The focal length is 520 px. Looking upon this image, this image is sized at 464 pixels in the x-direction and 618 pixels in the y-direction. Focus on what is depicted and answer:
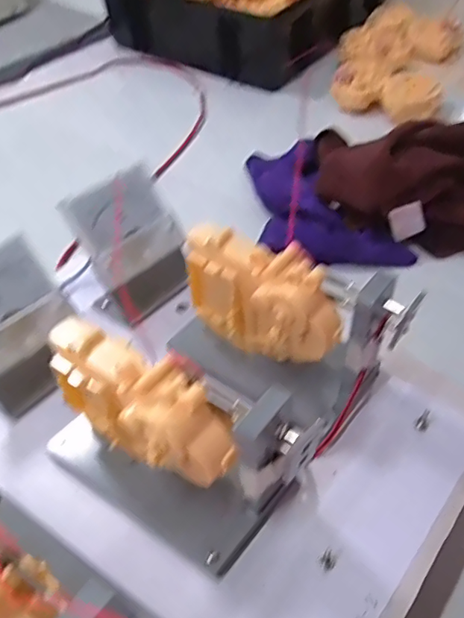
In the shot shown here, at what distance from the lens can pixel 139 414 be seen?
8.68 inches

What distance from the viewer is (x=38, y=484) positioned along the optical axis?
279 millimetres

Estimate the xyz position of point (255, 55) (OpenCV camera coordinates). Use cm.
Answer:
(3.8, -33.0, 76.9)

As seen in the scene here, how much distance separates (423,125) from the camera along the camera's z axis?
508 millimetres

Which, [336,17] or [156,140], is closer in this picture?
[156,140]

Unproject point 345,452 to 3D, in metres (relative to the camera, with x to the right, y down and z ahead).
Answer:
(0.065, 0.082, 0.282)

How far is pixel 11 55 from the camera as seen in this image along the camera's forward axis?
2.922ft

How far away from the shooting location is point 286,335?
11.15 inches

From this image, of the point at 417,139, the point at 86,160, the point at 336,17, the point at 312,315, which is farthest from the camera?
the point at 336,17

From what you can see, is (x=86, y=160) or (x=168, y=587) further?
(x=86, y=160)

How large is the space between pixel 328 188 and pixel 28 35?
0.62 meters

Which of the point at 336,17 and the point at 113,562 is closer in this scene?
the point at 113,562

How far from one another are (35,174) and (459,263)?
477 millimetres

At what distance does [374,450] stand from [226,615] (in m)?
0.12

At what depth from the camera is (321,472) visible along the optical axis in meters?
0.27

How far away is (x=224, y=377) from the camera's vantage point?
1.051 ft

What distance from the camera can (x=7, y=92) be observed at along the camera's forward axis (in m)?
0.78

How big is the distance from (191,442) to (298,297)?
9.5cm

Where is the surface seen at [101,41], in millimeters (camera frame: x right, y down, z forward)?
(-186, -386, 889)

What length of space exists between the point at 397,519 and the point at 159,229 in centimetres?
23.7

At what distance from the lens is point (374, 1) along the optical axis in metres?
0.97

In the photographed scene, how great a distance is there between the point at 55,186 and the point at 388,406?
0.48m

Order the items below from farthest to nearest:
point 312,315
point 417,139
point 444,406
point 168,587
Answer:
point 417,139 > point 444,406 > point 312,315 > point 168,587
